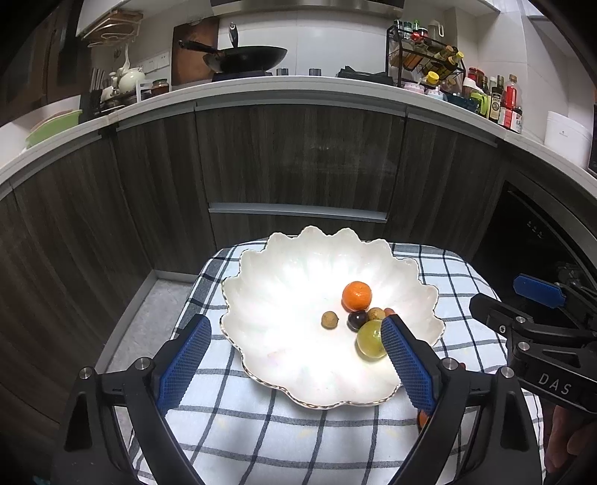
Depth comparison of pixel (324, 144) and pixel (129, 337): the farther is pixel (129, 337).
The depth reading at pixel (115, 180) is 0.62 m.
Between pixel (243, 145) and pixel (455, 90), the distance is 0.91 m.
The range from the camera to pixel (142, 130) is 0.54 m.
